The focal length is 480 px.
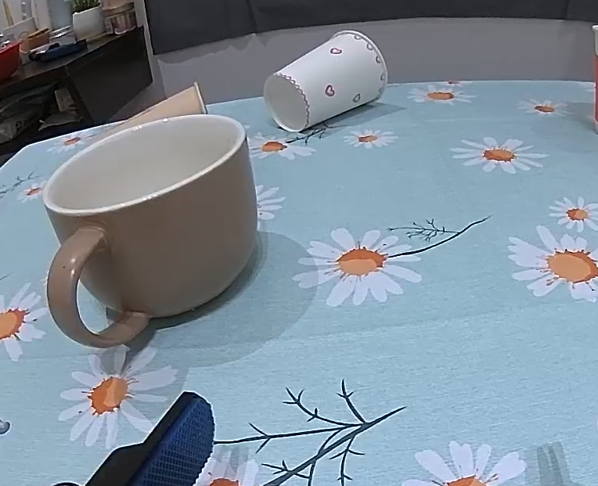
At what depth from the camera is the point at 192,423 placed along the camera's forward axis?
10.0cm

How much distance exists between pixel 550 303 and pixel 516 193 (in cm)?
10.3

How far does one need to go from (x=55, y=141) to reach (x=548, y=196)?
0.53m

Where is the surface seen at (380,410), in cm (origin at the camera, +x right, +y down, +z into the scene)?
(2.7, 5.8, 15.9)

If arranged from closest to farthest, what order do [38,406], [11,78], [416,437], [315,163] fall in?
1. [416,437]
2. [38,406]
3. [315,163]
4. [11,78]

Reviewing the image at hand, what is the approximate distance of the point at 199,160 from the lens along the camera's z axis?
0.808 ft

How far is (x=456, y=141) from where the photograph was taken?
13.60 inches

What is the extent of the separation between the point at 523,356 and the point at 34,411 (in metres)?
0.21

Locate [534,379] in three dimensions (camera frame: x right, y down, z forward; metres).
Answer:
(0.084, 0.050, 0.156)

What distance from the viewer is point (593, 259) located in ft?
0.68

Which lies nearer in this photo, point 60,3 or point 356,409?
point 356,409

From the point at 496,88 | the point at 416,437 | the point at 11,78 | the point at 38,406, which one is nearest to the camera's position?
the point at 416,437

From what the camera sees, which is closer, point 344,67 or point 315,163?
point 315,163

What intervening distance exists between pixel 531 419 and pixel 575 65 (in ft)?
3.48

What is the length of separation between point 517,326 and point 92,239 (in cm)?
17.0

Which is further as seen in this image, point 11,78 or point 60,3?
point 60,3

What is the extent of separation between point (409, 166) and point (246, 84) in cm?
79.0

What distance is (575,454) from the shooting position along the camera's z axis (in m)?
0.13

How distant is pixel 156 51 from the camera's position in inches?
38.90

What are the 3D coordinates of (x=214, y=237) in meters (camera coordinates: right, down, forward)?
(-0.035, -0.002, 0.196)

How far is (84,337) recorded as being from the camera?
167 millimetres

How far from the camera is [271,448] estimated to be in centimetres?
15.3

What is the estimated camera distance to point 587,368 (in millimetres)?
154
